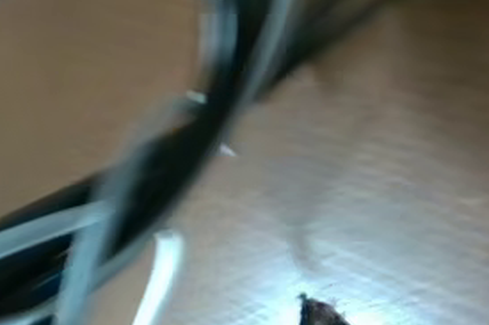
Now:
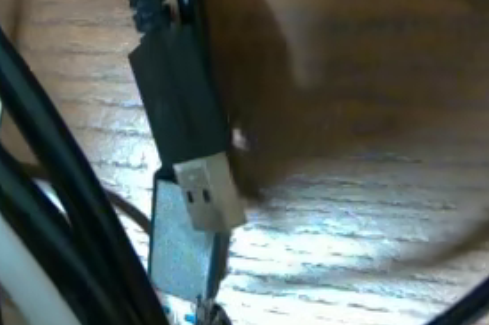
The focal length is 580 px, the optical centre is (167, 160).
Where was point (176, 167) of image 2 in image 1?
moved
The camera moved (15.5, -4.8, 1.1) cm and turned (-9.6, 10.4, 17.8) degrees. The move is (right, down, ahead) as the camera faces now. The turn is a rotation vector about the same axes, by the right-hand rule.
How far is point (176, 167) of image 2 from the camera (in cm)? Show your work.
In image 1: it moved, so can't triangulate
Depth ≈ 10.5 cm
